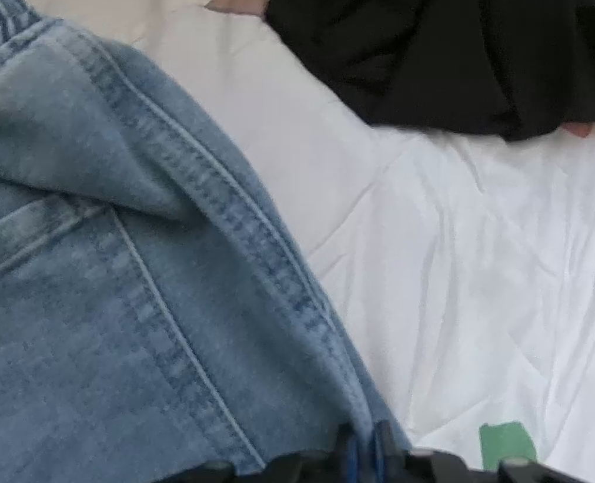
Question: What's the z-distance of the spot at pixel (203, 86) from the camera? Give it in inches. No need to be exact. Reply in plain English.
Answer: It's about 8 inches away.

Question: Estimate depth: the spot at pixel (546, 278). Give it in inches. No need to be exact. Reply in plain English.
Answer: I'd say 9 inches.

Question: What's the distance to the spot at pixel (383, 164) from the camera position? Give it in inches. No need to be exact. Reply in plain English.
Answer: I'd say 9 inches.

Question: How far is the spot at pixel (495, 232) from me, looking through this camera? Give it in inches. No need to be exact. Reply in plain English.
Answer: About 9 inches.

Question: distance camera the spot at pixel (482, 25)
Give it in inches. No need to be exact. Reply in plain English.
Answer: About 9 inches.

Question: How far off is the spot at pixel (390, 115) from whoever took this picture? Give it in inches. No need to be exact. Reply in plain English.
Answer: 9 inches.

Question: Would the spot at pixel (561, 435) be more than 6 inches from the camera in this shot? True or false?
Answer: true

